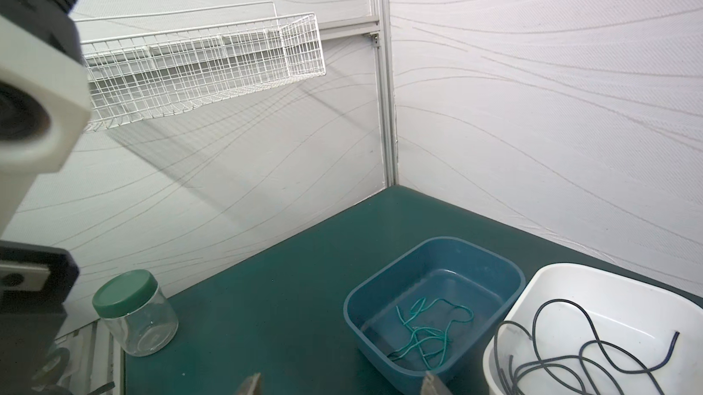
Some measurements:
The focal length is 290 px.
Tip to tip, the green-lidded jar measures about 13.0 cm.
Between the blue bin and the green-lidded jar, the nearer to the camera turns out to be the green-lidded jar.
